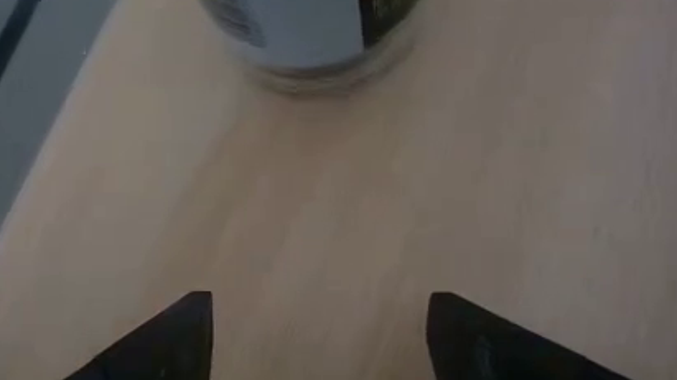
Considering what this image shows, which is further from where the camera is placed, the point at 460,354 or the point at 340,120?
the point at 340,120

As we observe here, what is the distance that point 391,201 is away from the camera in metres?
0.130

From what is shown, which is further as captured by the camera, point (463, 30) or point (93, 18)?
point (93, 18)

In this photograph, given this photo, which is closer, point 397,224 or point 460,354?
point 460,354

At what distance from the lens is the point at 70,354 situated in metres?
0.129

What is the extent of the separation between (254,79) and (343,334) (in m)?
0.071

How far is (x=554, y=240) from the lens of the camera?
124 mm

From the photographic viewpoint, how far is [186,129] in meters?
0.144

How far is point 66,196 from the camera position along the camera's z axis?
14.3cm

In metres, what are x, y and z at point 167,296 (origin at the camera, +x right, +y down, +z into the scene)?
(-0.044, 0.027, 0.130)

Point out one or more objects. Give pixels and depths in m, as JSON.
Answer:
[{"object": "pale label", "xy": [303, 5], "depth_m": 0.111}]

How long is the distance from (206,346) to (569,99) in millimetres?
100

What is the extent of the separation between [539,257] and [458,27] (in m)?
0.061

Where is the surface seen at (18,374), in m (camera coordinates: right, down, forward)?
(-0.084, 0.049, 0.129)

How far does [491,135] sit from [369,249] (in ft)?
0.130

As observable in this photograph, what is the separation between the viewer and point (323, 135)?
13.8 cm

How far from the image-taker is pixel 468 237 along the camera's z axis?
0.413 feet

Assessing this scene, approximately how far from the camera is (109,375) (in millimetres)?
64
